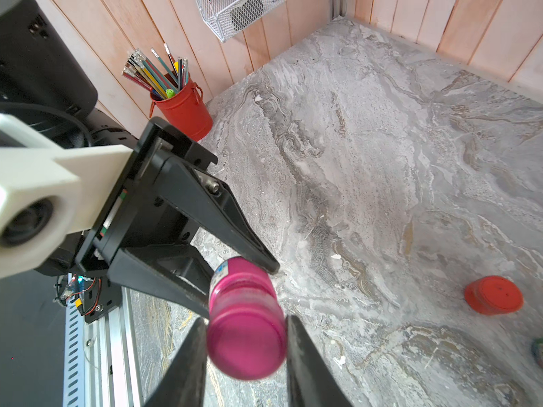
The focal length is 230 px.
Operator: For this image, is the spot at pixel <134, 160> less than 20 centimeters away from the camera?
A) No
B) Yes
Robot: B) Yes
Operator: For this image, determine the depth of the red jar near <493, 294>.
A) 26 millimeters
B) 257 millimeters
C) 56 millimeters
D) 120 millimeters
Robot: B) 257 millimeters
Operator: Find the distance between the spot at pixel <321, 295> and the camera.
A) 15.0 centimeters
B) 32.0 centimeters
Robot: B) 32.0 centimeters
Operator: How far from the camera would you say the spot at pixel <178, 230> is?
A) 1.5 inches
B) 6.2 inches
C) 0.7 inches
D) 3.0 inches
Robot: B) 6.2 inches
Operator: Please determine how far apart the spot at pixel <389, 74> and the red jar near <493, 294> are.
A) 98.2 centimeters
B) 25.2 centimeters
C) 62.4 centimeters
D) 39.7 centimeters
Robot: D) 39.7 centimeters
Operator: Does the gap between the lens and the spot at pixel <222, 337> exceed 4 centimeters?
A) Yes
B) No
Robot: A) Yes
